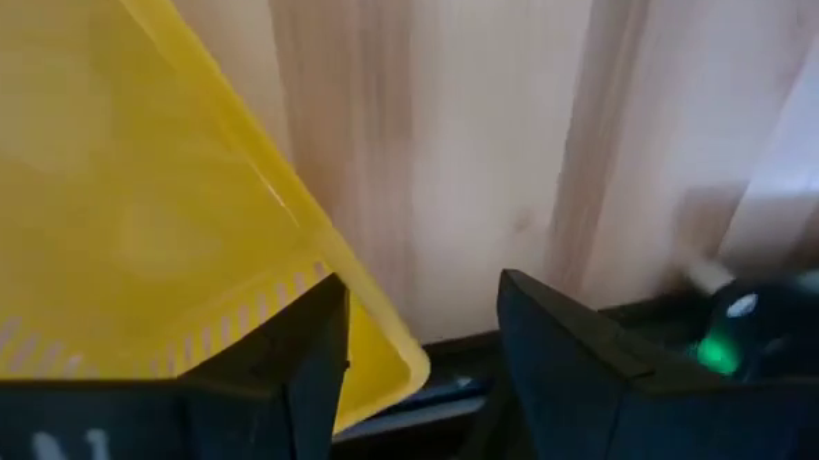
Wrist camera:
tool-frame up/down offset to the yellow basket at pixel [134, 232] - 0.2 inches up
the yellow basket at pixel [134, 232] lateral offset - 3.2 inches to the left
